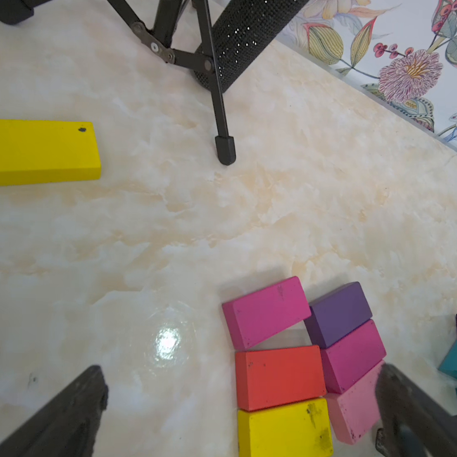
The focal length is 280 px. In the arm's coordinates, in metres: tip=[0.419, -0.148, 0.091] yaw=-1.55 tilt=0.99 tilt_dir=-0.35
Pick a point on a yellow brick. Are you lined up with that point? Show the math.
Yellow brick: at (283, 436)
Where the gripper would land, going straight down: (175, 373)
Gap right in the image ≈ 0.064 m
Gap up in the image ≈ -0.032 m
Image right, in the arm's axes = (cos(yaw), sin(yaw)) = (cos(-1.55), sin(-1.55)) = (0.021, -1.000)
Image up, in the arm's axes = (-sin(yaw), cos(yaw)) = (1.000, 0.021)
Move = gap right × image right + gap up × image up = 0.064 × (0.021, -1.000) + (-0.032) × (1.000, 0.021) = (-0.031, -0.065) m
Target = tip + move = (0.419, -0.148) + (-0.031, -0.065) = (0.388, -0.213) m
Length of the move = √((-0.031)² + (-0.065)²) = 0.072 m
Lined up (within 0.02 m)? 0.072 ≥ 0.02, so no
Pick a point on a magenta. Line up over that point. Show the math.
Magenta: at (265, 310)
Where the gripper would land, going straight down: (175, 373)
Gap right in the image ≈ 0.053 m
Gap up in the image ≈ 0.034 m
Image right, in the arm's axes = (cos(yaw), sin(yaw)) = (cos(-1.55), sin(-1.55)) = (0.021, -1.000)
Image up, in the arm's axes = (-sin(yaw), cos(yaw)) = (1.000, 0.021)
Move = gap right × image right + gap up × image up = 0.053 × (0.021, -1.000) + 0.034 × (1.000, 0.021) = (0.035, -0.052) m
Target = tip + move = (0.419, -0.148) + (0.035, -0.052) = (0.454, -0.200) m
Length of the move = √(0.035² + (-0.052)²) = 0.063 m
Lined up before the move (within 0.02 m)? 0.063 ≥ 0.02, so no
